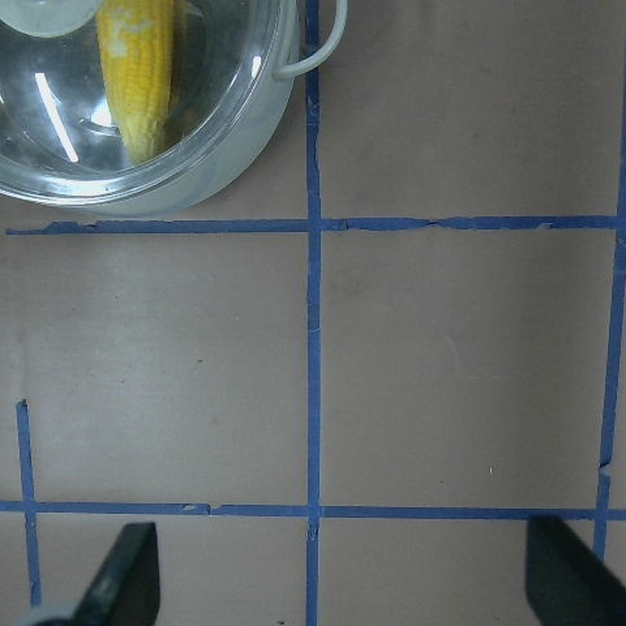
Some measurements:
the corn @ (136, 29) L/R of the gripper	left
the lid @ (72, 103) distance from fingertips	385 millimeters
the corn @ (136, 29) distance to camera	370 millimeters
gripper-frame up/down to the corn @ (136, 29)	up by 213 millimeters
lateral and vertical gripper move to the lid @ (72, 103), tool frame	left by 172 millimeters, up by 183 millimeters
